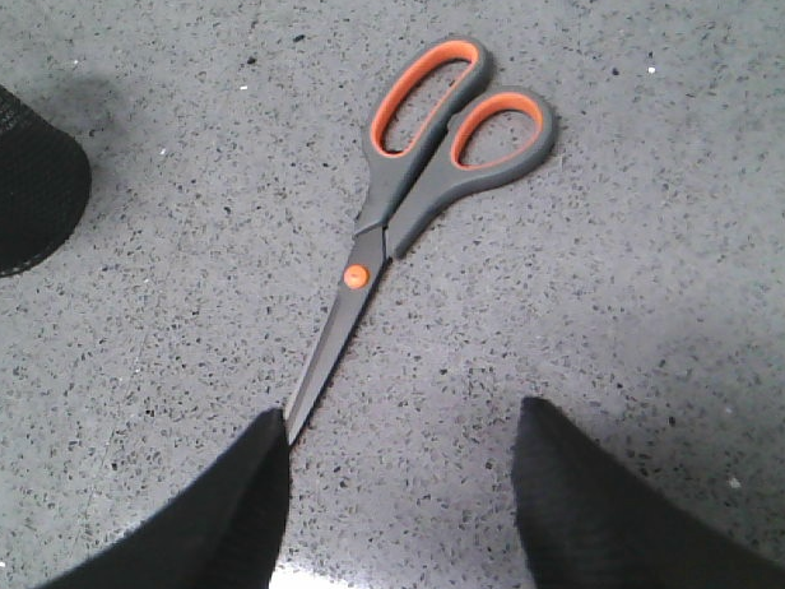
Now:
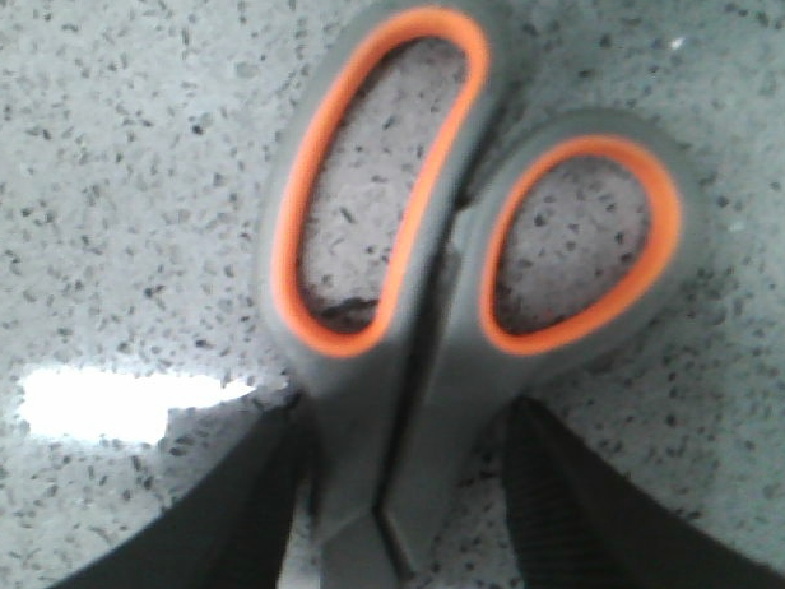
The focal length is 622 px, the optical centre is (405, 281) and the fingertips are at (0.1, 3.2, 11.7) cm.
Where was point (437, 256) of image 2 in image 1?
[440, 131]
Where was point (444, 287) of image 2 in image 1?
[440, 142]
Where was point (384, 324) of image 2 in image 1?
[410, 147]
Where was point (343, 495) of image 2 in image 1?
[371, 212]
